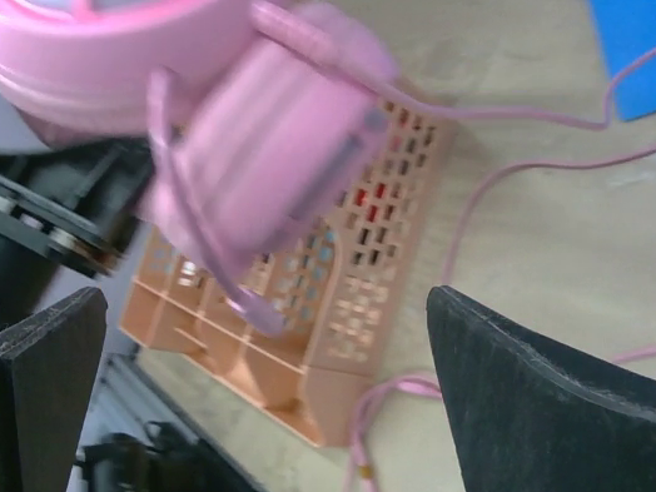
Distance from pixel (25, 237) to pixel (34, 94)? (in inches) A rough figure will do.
I get 5 inches.
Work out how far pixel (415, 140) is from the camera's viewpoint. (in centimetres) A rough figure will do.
Around 49 centimetres.
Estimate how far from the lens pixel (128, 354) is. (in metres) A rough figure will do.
Its depth is about 0.81 metres.
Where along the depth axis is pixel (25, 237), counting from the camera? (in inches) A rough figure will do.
It's 10 inches away.
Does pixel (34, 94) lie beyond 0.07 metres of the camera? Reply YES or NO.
YES
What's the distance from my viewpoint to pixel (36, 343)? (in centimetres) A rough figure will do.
The depth is 10 centimetres.
